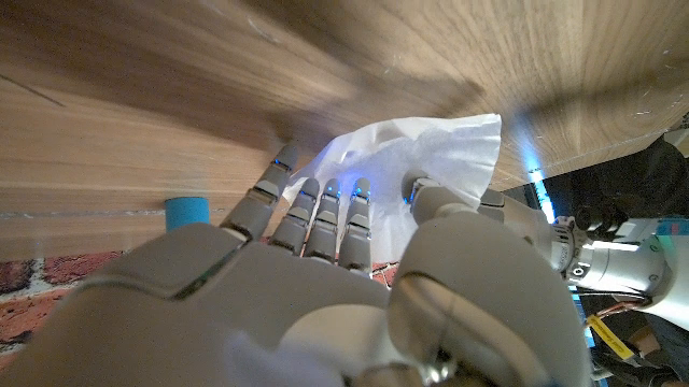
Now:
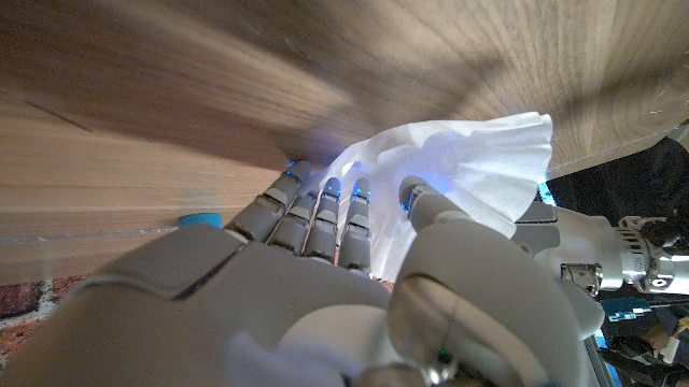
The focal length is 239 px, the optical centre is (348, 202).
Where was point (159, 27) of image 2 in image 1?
out of view
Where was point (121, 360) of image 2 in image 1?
on the gripper
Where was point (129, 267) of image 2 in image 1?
on the gripper
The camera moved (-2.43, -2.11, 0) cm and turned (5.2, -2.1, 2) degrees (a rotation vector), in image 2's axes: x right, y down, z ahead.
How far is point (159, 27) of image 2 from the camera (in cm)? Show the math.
In image 1: out of view, so can't triangulate
Depth: about 6.5 cm
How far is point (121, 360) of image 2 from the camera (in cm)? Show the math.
In image 1: it moves with the camera, so can't triangulate
Depth: about 4.4 cm
